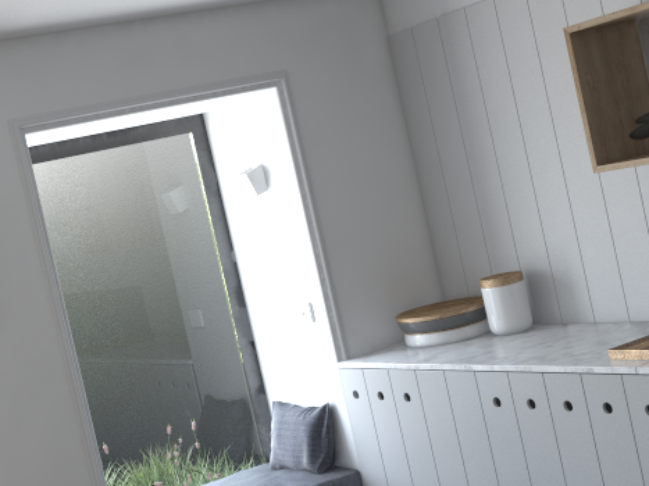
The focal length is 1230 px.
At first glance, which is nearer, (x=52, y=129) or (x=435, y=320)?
(x=52, y=129)

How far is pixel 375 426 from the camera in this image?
4618 mm

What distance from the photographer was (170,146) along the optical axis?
5065 millimetres

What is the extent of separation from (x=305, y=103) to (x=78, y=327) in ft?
4.07

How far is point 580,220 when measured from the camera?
173 inches

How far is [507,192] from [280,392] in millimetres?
1273

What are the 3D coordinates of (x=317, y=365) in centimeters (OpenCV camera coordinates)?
(-3, 48, 486)

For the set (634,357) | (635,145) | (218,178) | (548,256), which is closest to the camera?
(634,357)

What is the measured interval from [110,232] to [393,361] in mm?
1265

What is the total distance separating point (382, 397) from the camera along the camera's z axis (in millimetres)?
4836

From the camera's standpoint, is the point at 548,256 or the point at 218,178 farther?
the point at 218,178

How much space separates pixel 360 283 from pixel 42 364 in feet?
4.44

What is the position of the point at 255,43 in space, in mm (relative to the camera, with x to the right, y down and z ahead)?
(-266, -749, 4631)

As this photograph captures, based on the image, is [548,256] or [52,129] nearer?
[52,129]

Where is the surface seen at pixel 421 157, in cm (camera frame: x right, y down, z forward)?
(38, -34, 497)

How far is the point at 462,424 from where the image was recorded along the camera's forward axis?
4212mm

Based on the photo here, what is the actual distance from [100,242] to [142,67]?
33.0 inches

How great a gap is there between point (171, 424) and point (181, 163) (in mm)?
1082

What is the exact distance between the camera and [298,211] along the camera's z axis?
15.6ft

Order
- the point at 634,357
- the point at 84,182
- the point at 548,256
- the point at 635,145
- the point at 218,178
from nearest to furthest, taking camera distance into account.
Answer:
1. the point at 634,357
2. the point at 635,145
3. the point at 548,256
4. the point at 84,182
5. the point at 218,178

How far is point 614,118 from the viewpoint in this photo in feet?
12.9

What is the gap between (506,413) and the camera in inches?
158

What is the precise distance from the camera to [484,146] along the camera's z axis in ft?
15.3
